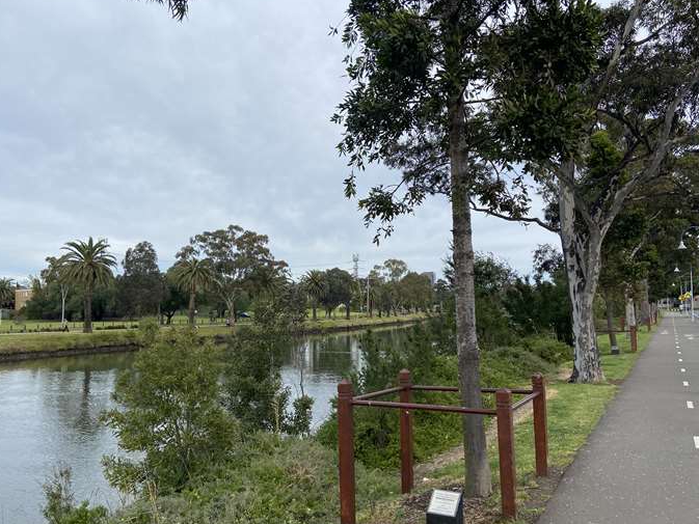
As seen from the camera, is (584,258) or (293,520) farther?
(584,258)

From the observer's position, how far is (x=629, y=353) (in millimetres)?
25938

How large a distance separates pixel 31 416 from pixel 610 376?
65.7 ft

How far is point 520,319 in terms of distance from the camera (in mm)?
26875

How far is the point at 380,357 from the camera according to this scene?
1420 centimetres

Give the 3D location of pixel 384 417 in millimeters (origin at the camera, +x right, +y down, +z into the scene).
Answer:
(671, 2984, 11184)

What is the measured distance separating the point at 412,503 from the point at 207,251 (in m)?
66.4

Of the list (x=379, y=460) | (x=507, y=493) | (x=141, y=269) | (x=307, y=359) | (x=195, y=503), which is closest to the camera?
(x=507, y=493)

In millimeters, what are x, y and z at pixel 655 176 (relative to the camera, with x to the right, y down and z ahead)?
(8793, -2435, 17361)

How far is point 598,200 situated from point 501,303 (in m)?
10.0

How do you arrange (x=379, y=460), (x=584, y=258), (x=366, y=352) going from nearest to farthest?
1. (x=379, y=460)
2. (x=366, y=352)
3. (x=584, y=258)

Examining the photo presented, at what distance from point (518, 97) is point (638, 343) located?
2996 cm

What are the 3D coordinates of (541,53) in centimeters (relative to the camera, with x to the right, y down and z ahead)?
(191, -208, 602)

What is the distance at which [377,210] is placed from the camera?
6701 mm

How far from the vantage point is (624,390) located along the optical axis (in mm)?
14563

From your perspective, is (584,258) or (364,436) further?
(584,258)

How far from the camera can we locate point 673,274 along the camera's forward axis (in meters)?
51.0

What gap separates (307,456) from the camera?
823cm

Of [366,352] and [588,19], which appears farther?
[366,352]

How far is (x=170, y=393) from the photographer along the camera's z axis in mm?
9401

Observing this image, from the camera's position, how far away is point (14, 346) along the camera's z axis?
143 ft

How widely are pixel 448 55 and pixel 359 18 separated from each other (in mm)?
975

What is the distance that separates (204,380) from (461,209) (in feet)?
18.5
